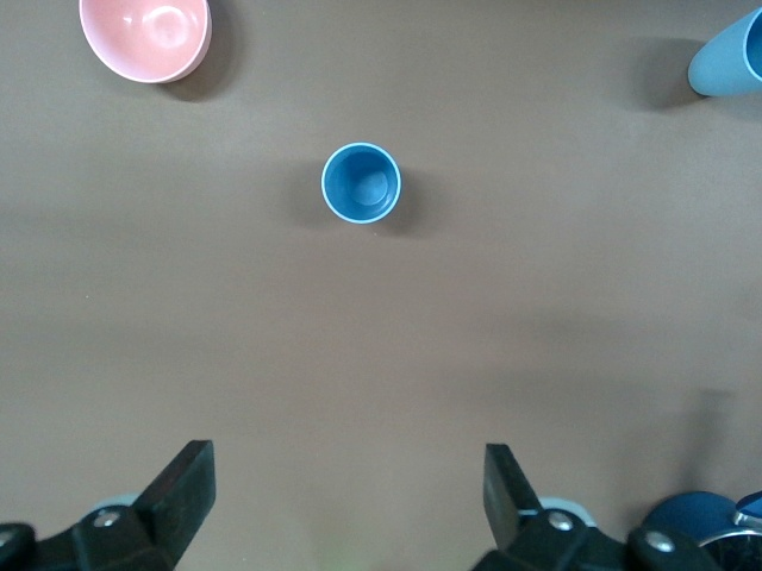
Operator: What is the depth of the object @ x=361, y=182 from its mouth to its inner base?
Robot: 10 cm
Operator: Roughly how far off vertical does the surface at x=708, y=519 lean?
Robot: 3 degrees
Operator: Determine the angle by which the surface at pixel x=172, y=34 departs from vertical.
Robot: 87 degrees
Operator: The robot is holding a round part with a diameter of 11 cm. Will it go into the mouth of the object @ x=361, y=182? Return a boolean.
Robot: false
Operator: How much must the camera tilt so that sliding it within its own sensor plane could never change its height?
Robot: 12 degrees
